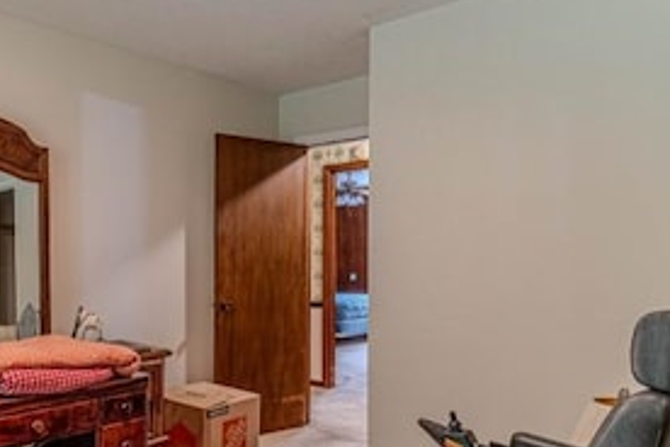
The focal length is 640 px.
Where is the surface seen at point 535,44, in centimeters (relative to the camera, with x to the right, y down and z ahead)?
(84, -78, 316)

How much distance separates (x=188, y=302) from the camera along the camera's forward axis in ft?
13.7

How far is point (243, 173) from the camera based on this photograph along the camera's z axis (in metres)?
4.54

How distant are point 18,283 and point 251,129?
223 centimetres

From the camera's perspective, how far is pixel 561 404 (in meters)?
2.99

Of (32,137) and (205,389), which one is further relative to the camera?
(205,389)

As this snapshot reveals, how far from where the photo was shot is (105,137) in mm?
3602

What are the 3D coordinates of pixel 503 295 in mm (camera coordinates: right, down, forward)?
(737, 343, 3168)

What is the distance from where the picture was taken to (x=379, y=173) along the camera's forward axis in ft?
11.7

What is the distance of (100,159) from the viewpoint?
357 centimetres

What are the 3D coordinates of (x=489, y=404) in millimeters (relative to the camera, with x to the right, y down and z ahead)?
(683, 857, 3156)

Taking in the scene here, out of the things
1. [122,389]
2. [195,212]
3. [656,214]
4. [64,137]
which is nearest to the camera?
[122,389]

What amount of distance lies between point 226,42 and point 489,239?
1803 mm

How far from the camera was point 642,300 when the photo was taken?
2863mm

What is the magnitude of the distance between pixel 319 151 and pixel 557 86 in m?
3.71

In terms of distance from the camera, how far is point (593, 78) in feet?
9.86

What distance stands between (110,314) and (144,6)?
1.72 m

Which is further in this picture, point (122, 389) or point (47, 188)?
point (47, 188)

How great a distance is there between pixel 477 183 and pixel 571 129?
0.46 metres

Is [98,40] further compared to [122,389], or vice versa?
[98,40]

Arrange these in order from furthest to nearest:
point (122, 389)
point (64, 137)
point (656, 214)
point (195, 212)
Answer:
point (195, 212)
point (64, 137)
point (656, 214)
point (122, 389)

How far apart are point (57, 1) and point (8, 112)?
0.61m

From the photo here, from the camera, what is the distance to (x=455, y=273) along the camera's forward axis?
331 cm
